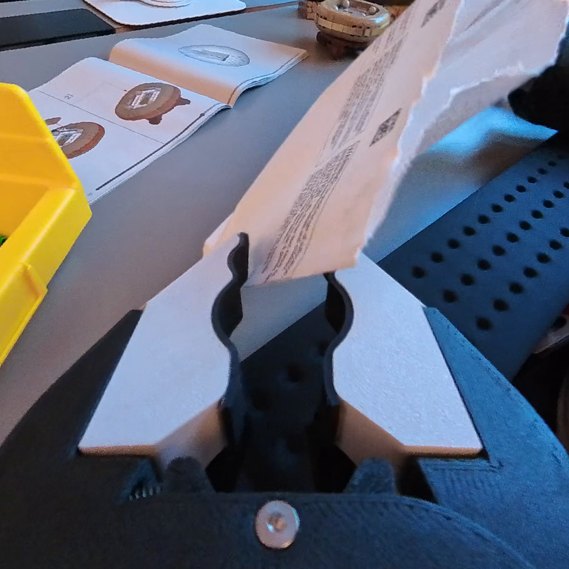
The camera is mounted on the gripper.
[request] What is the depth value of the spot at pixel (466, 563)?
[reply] Its depth is about 4.8 cm.
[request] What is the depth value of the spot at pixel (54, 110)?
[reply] Its depth is about 35.2 cm.
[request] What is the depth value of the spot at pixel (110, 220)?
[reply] Its depth is about 26.9 cm.
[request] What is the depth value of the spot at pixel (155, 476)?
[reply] Its depth is about 6.7 cm.
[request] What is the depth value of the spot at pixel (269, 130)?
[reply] Its depth is about 36.5 cm.
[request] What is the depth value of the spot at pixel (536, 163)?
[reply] Its depth is about 32.5 cm.
